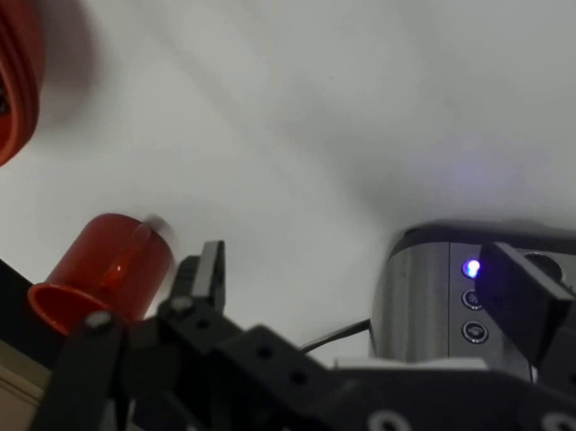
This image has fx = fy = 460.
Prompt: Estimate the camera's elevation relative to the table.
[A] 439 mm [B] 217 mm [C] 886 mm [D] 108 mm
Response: [B]

